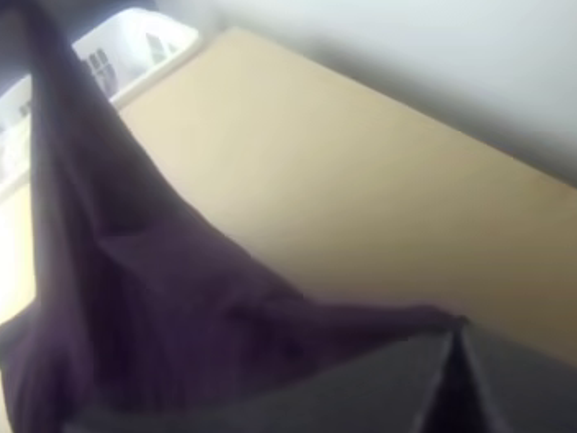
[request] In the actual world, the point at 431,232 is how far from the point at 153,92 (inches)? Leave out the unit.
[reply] 20.0
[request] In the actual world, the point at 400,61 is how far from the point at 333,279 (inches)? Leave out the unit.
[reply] 15.9
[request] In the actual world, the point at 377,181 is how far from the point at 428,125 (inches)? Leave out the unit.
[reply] 3.8
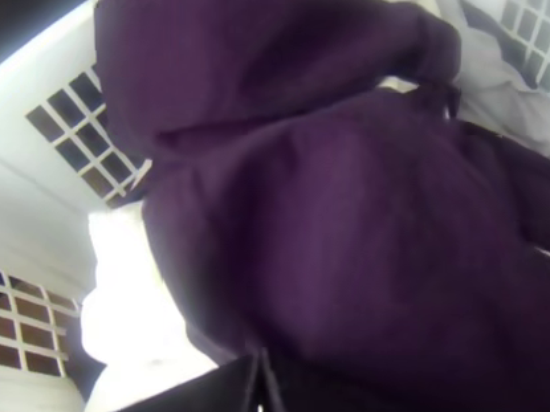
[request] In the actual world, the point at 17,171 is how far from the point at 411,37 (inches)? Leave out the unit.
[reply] 11.9
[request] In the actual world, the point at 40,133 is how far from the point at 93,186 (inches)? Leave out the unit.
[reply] 2.9
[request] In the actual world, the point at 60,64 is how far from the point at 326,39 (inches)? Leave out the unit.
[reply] 8.4
